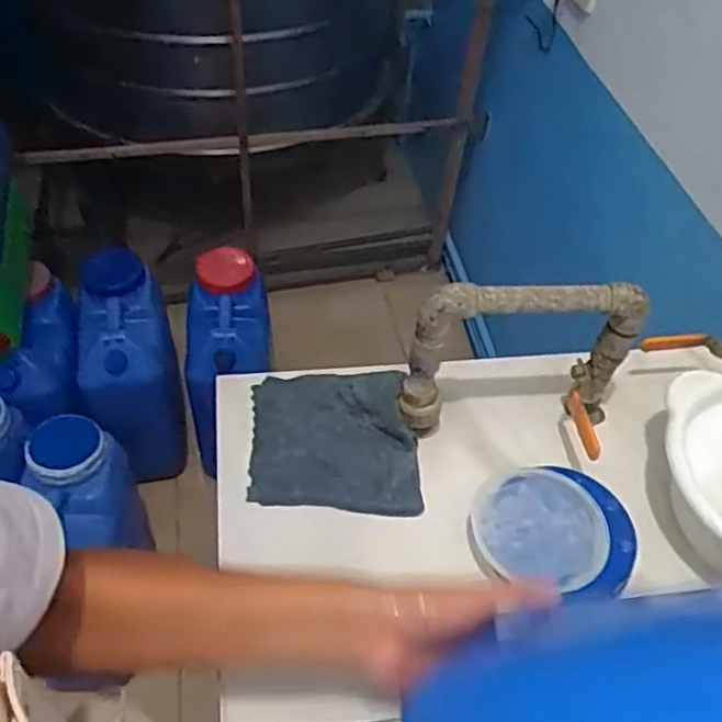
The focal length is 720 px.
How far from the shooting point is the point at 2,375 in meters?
1.339

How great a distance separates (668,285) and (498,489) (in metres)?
0.600

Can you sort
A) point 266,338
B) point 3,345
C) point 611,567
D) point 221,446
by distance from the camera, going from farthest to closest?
point 266,338 → point 3,345 → point 221,446 → point 611,567

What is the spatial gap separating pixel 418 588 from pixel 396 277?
1.697 m

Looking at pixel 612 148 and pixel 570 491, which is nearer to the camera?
pixel 570 491

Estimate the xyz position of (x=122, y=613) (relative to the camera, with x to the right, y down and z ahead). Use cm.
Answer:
(-14.3, 15.2, 43.2)

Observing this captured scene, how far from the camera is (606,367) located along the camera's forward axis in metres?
0.650

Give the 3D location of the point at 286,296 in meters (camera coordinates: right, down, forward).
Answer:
(-0.217, -0.188, 2.116)

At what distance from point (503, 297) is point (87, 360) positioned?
1047mm

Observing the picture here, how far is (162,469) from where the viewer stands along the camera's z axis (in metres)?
1.630

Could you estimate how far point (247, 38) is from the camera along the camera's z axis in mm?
1627

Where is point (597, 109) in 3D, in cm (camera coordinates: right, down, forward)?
(49.9, -53.1, 152.0)

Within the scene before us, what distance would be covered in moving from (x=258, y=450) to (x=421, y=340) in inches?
7.16

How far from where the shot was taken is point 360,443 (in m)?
0.662

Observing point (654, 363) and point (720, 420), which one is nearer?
point (720, 420)

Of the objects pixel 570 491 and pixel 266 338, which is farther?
pixel 266 338

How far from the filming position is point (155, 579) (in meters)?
0.439

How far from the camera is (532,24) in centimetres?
149.9

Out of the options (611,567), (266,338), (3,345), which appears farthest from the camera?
(266,338)

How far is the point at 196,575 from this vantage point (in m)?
0.447

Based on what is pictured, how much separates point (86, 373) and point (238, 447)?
2.591 ft

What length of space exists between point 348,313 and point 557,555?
5.254ft

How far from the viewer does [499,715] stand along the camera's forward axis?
38.2 cm
